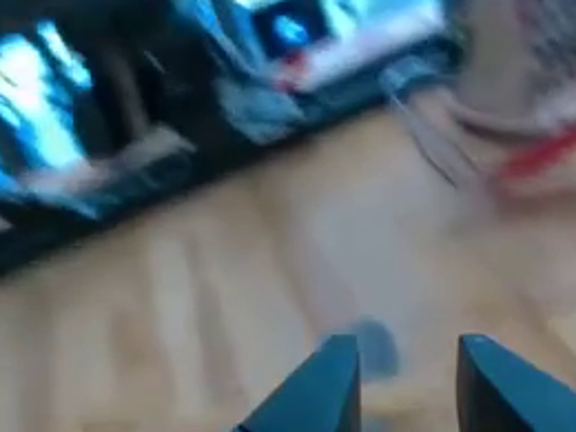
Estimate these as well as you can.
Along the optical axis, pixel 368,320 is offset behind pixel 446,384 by 0.102 m.
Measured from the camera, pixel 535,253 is 0.450 m away.
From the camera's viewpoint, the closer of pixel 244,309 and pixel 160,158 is pixel 244,309.
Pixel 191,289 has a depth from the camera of 0.553 m.
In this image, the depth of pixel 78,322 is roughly 0.571 m.
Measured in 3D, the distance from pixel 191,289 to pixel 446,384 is 0.251 m.
